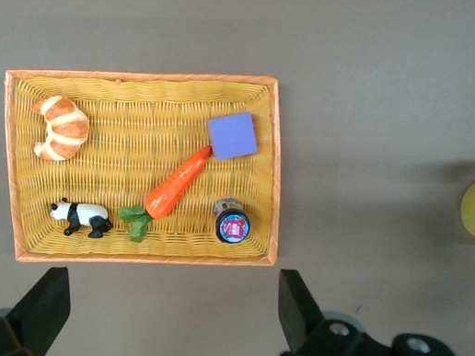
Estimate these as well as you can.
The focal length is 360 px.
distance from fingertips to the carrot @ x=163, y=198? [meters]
0.38 meters.

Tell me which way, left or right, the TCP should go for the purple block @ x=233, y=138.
Right.

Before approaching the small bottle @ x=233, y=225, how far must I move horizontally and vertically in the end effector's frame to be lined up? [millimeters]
62 millimeters to the right, 67 millimeters down.

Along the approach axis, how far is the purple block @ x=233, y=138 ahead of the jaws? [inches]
14 inches.

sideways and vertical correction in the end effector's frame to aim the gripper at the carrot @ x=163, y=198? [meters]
0.04 meters to the left, 0.04 meters down.

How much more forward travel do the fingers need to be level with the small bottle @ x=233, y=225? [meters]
0.34 meters.

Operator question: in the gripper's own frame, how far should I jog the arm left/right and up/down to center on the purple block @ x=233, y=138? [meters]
0.06 meters to the right, 0.06 meters up.

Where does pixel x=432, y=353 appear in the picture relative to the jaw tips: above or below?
Below.

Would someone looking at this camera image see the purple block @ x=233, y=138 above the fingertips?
Yes.

